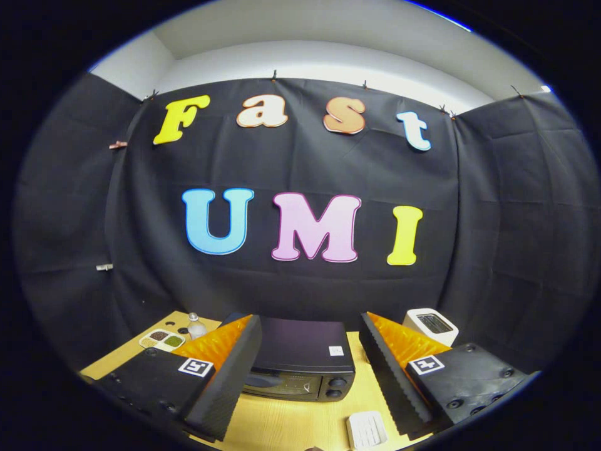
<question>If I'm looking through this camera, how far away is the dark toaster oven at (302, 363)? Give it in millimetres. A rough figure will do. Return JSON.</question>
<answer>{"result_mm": 317}</answer>
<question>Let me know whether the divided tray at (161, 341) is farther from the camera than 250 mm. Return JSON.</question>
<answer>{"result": true}</answer>
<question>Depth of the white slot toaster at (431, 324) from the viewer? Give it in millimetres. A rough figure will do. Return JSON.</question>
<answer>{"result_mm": 462}</answer>
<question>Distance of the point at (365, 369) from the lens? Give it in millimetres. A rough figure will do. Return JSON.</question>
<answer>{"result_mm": 457}</answer>
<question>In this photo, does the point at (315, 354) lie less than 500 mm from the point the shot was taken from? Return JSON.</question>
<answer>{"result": true}</answer>
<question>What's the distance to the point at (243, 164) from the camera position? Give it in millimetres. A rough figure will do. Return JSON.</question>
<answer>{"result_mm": 817}</answer>
